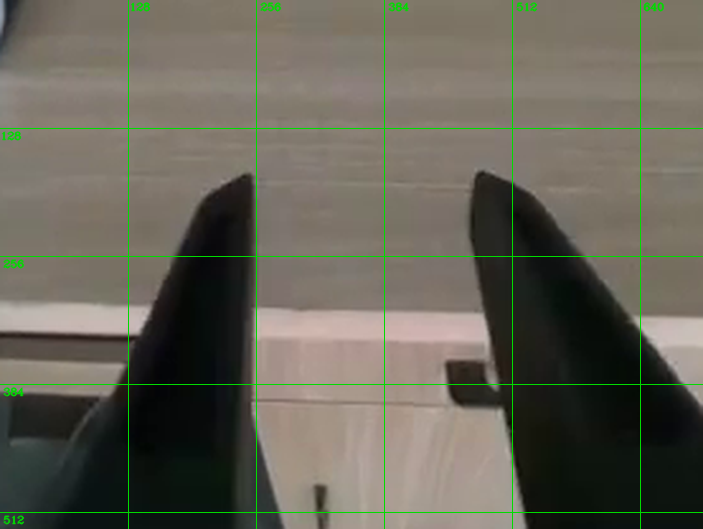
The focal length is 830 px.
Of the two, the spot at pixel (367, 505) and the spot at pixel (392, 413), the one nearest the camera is the spot at pixel (392, 413).
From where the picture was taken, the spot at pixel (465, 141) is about 41.2 cm away.
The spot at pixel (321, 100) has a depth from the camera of 42.0 cm.
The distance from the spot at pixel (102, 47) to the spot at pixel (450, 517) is 56.1 cm.
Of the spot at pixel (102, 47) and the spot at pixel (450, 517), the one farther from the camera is the spot at pixel (450, 517).
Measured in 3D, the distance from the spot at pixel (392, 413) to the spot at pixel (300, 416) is 5.9 cm.
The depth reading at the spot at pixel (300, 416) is 54.0 cm.
